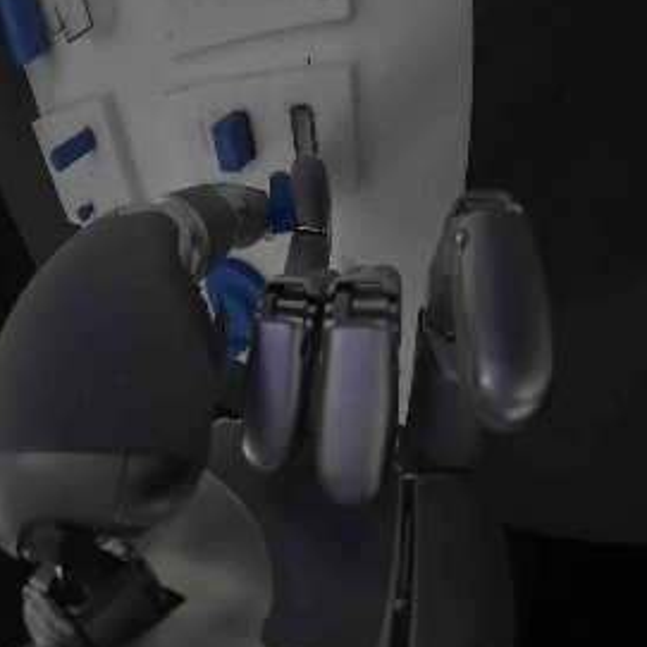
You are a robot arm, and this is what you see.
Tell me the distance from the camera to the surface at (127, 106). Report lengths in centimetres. ~17.8 centimeters
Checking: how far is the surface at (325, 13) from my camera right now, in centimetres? ~10.8 centimeters
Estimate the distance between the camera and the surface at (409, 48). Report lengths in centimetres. ~11.5 centimeters
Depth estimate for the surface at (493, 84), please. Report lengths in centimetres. ~11.4 centimeters
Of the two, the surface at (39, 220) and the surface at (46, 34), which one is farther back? the surface at (39, 220)
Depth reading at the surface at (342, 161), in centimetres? ~14.6 centimeters
